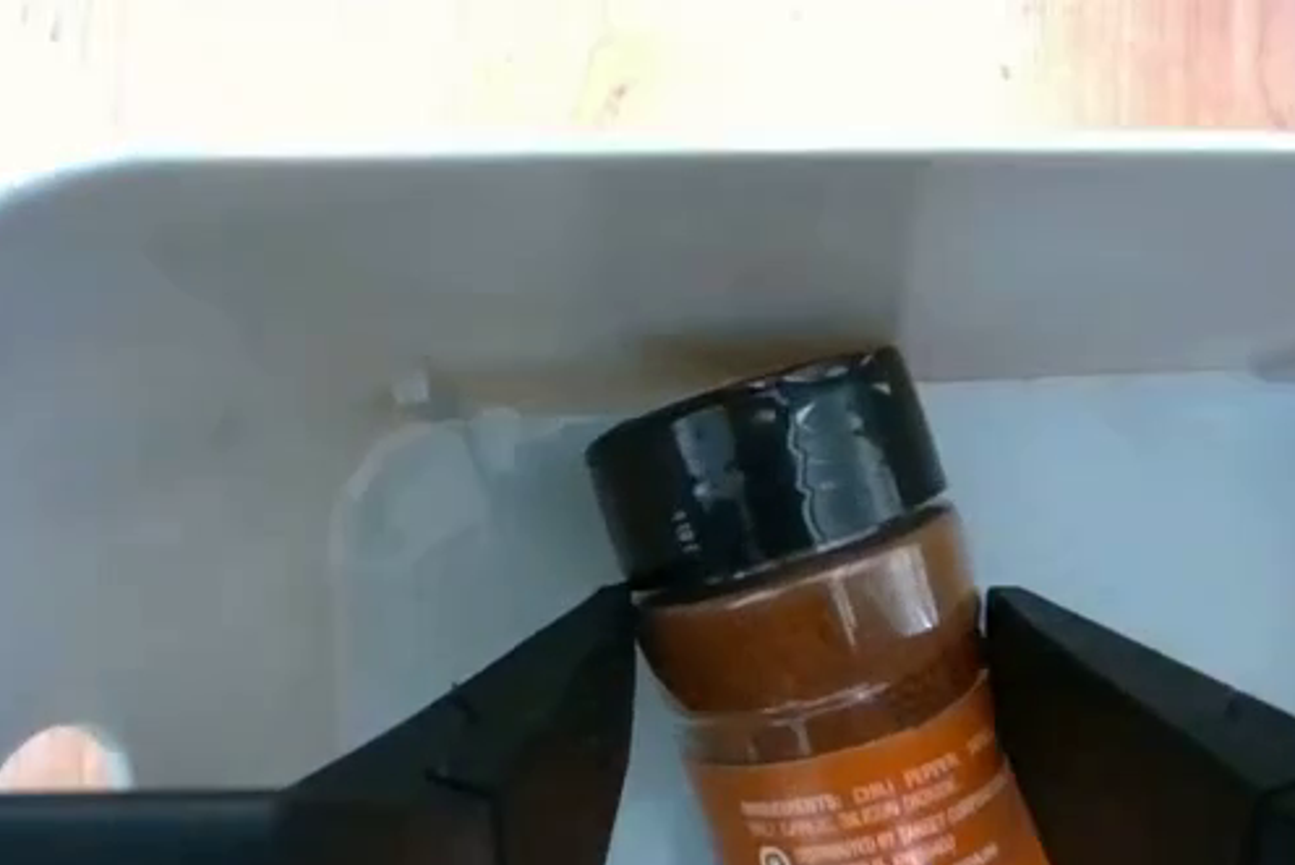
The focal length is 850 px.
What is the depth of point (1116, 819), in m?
0.076
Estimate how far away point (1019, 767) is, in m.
0.094
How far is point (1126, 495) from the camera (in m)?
0.147
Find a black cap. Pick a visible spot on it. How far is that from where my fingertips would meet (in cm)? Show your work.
Where the fingertips would meet: pixel (811, 616), depth ≈ 10.9 cm
Black cap: pixel (784, 461), depth ≈ 9.3 cm
Ahead = object depth − fingertip depth = 9.3 − 10.9 = -1.6 cm
Right of the fingertips ≈ -0.4 cm
Down from the fingertips ≈ -2.0 cm
Total distance = √(ahead² + right² + down²) = √((-1.6)² + (-0.4)² + (-2.0)²) = 2.6 cm
